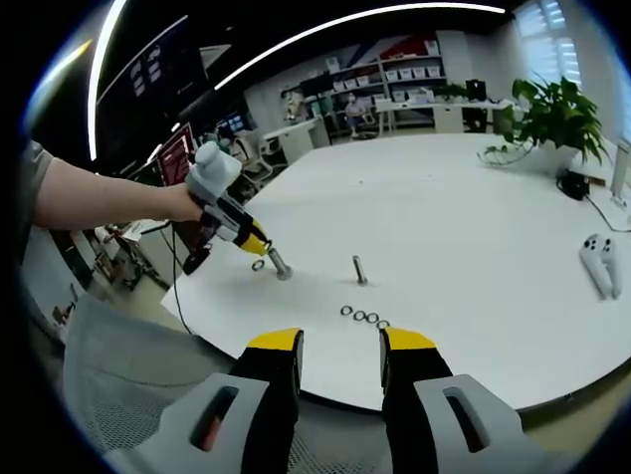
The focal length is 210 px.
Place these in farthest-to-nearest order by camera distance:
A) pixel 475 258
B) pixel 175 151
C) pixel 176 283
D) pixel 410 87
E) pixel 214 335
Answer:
1. pixel 410 87
2. pixel 175 151
3. pixel 176 283
4. pixel 214 335
5. pixel 475 258

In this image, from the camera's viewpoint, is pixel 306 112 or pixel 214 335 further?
pixel 306 112

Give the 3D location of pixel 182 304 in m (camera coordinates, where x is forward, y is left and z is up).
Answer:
(0.460, 0.356, -0.176)

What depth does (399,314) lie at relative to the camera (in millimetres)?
266

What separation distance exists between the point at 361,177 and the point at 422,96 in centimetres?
278.5

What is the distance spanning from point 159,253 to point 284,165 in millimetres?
2687

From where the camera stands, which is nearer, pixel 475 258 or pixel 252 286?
pixel 475 258

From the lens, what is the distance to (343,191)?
2.077 ft

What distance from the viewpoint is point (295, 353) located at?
8.2cm

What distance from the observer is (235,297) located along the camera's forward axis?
0.416 m

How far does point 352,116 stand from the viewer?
385.1 centimetres

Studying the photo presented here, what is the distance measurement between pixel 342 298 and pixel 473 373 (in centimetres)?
23.0

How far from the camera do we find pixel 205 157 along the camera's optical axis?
0.238m

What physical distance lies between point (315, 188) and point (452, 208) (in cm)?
45.4

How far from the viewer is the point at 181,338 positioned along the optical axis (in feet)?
1.071

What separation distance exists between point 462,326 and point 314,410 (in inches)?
8.65

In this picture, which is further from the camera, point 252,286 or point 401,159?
point 401,159

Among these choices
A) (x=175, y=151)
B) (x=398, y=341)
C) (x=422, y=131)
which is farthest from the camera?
(x=422, y=131)

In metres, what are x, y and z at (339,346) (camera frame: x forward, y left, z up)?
(0.261, -0.031, -0.150)

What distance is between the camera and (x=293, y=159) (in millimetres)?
3508

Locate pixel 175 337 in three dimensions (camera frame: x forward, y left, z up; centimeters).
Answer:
(31.7, 28.3, -19.6)

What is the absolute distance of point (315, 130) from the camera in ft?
12.004

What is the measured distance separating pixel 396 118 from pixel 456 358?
507.7cm
